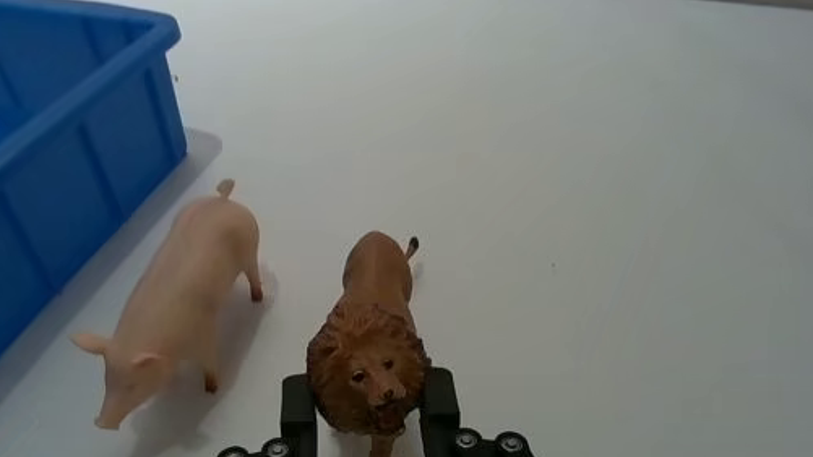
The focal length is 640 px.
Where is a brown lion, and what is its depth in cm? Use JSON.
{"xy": [369, 329], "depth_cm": 16.7}
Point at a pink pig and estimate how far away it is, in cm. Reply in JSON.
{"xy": [182, 297], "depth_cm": 20.8}
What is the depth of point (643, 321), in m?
0.246
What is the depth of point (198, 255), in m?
0.219
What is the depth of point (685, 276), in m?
0.261
